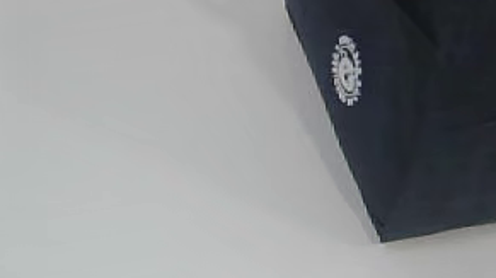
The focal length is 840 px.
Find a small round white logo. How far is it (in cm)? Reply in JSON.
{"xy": [346, 58], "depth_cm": 42.0}
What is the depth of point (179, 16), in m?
0.564
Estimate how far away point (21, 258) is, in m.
0.447
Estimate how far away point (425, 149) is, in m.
0.380
